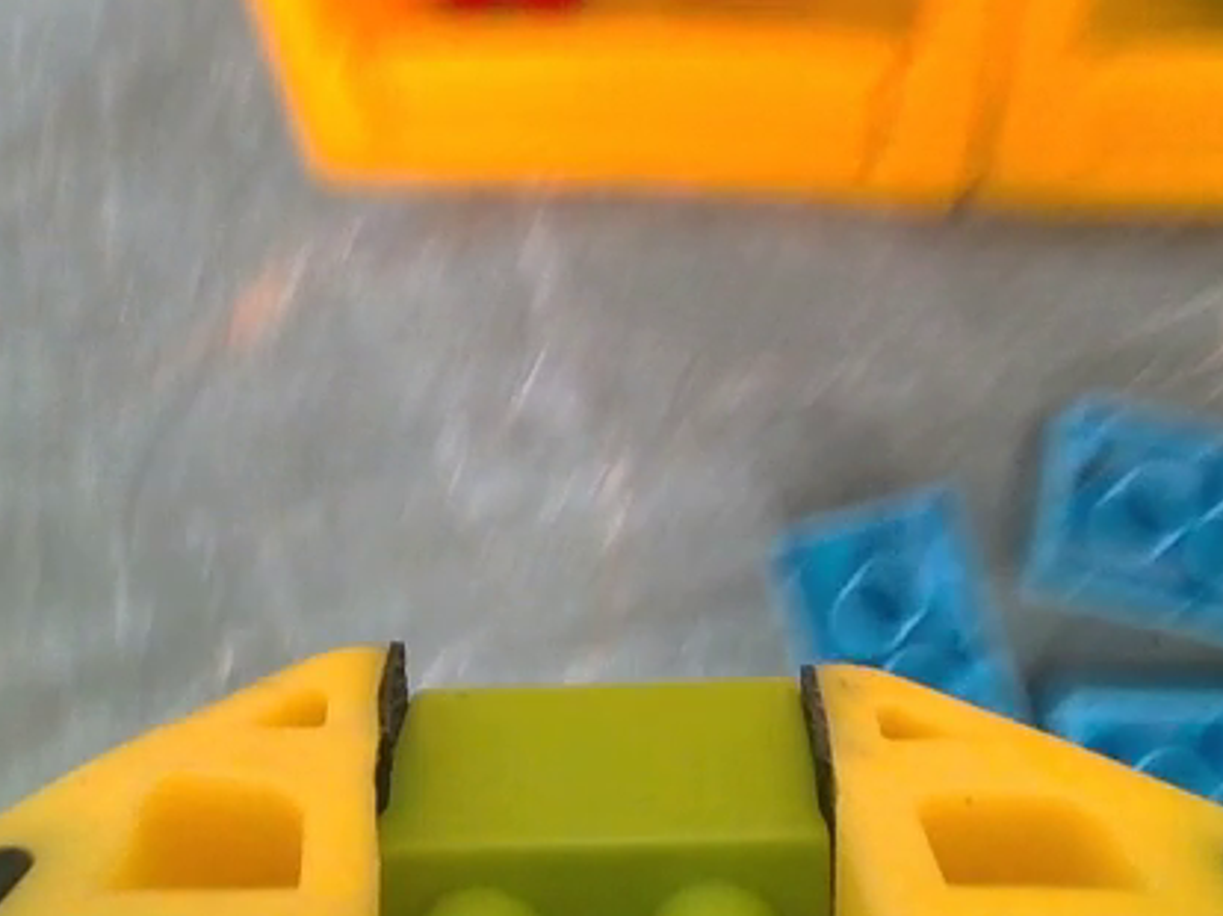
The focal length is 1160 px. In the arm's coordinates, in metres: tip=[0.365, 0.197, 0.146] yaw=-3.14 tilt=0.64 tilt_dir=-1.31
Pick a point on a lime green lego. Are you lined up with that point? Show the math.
Lime green lego: at (607, 846)
Spot straight below the gripper: (628, 723)
Error right in the picture ≈ 0.004 m
Error up in the picture ≈ -0.002 m
Picture right, in the arm's axes = (cos(yaw), sin(yaw)) = (cos(-3.14), sin(-3.14)) = (-1.000, -0.002)
Picture up, in the arm's axes = (-sin(yaw), cos(yaw)) = (0.002, -1.000)
Move = error right × picture right + error up × picture up = 0.004 × (-1.000, -0.002) + (-0.002) × (0.002, -1.000) = (-0.004, 0.002) m
New position = tip + move = (0.365, 0.197) + (-0.004, 0.002) = (0.361, 0.199) m
Distance to move = √((-0.004)² + 0.002²) = 0.004 m
Lined up (within 0.02 m)? 0.004 < 0.02, so yes
